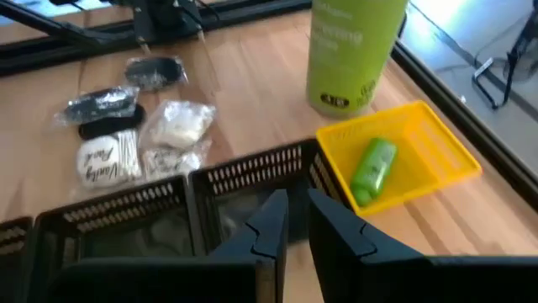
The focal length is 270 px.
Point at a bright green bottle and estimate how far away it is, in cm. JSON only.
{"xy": [356, 24], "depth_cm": 28.3}
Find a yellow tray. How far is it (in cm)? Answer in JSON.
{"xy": [434, 162], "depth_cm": 34.4}
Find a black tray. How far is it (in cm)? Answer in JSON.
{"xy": [232, 186], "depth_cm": 33.5}
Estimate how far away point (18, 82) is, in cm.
47.3
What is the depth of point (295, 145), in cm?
32.1
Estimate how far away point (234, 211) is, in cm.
33.1
